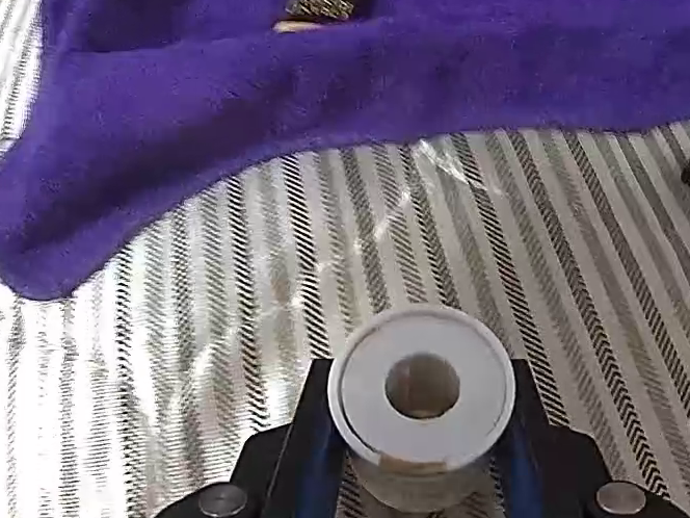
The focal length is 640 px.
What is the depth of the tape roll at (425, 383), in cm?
10.0
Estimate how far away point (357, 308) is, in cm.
14.8
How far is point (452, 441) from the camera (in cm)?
9.1
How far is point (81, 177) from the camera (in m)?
0.138
